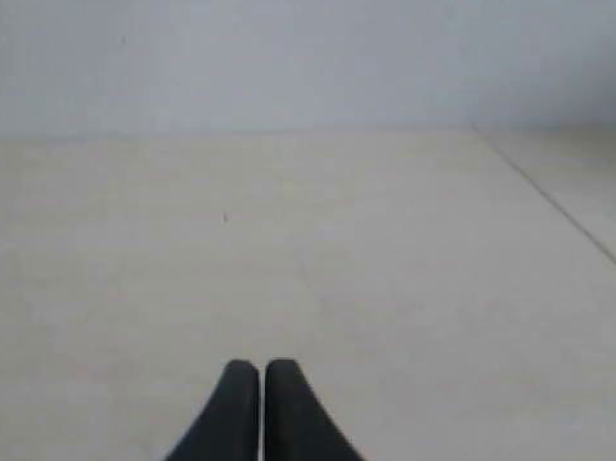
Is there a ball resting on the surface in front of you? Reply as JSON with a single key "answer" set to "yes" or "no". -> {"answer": "no"}
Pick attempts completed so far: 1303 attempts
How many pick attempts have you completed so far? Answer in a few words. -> 1303 attempts
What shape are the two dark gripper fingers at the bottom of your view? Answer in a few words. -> tapered, roughly triangular
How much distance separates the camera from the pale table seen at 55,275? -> 44.7 centimetres
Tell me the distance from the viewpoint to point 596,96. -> 71.7 centimetres
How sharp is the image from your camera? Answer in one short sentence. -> The image is soft and blurry, with little fine detail.
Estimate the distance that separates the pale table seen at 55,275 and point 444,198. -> 33.6 centimetres
